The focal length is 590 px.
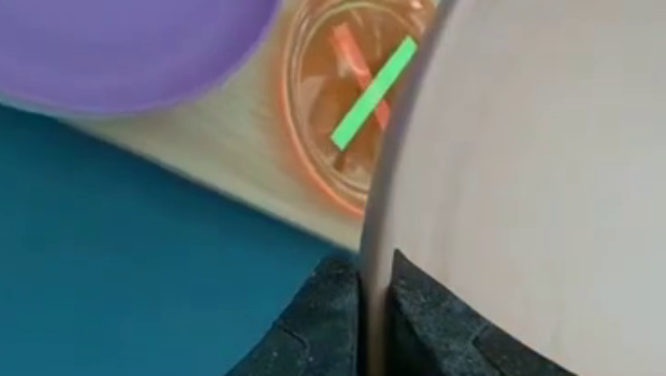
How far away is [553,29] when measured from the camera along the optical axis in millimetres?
131

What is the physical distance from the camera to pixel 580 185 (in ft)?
0.489

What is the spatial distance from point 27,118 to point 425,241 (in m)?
0.254

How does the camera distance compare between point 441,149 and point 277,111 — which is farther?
point 277,111

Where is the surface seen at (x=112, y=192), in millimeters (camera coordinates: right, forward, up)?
(-123, 321, -2)

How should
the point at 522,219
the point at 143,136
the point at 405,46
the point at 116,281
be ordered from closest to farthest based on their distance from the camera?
1. the point at 522,219
2. the point at 143,136
3. the point at 116,281
4. the point at 405,46

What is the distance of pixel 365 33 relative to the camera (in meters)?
0.379

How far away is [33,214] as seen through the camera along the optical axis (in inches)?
11.63

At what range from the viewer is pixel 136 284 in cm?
32.8

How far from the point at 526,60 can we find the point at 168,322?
0.273 metres

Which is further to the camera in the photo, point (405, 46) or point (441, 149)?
point (405, 46)

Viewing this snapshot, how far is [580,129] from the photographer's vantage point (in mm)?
145

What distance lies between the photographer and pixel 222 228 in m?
0.363

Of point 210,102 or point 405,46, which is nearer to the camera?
point 210,102

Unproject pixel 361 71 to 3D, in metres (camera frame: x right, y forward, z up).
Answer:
(0.018, 0.376, 0.075)

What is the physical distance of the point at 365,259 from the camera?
0.093m

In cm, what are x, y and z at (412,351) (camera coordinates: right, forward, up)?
(1.0, 7.5, -2.1)

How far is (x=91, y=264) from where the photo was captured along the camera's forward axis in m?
0.313

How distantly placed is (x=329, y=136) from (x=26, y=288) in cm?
18.8

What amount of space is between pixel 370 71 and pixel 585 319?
0.830 ft

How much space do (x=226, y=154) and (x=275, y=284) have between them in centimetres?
10.9

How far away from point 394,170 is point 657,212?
109 millimetres

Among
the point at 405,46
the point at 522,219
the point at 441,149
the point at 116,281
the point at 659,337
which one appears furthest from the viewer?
the point at 405,46
